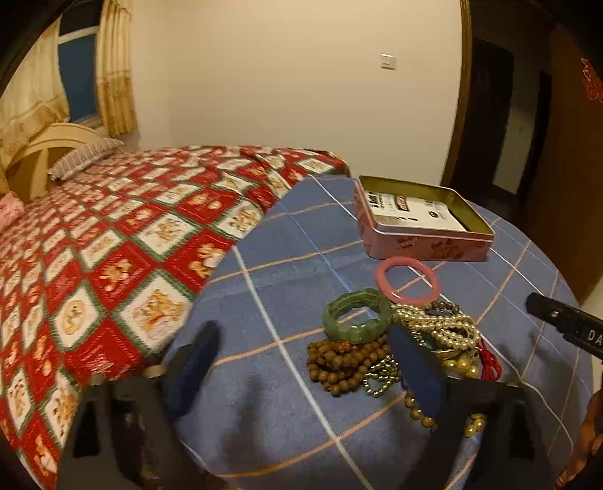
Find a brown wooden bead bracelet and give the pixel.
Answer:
(339, 365)

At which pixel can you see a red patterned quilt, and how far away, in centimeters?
[112, 245], 26.9 centimeters

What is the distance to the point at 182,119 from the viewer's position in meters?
1.626

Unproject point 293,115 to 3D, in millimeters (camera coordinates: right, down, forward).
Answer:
(-72, -974, 1345)

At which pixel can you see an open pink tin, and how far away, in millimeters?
(426,241), 252 millimeters

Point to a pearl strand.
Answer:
(441, 328)

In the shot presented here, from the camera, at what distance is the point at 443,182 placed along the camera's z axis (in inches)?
49.17

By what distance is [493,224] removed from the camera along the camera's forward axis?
1.138 ft

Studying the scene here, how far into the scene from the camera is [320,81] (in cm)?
114.0

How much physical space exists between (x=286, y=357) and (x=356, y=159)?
147.8 cm

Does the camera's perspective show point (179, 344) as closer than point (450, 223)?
Yes

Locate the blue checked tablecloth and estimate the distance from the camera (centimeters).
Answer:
(271, 271), 24.1 centimeters

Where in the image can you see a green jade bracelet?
(356, 314)

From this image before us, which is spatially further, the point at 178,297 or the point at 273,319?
the point at 178,297

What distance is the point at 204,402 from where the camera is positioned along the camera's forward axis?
0.438 ft

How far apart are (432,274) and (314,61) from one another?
4.936ft

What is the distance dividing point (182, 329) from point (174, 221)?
204mm

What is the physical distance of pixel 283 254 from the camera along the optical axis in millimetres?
265

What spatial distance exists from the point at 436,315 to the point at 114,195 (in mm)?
742

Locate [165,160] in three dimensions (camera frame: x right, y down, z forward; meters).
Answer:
(-0.501, -0.361, 0.674)

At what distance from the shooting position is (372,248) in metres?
0.269

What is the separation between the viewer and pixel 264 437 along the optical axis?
4.70 inches

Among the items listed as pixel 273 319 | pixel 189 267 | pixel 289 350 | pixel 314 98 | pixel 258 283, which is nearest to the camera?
pixel 289 350
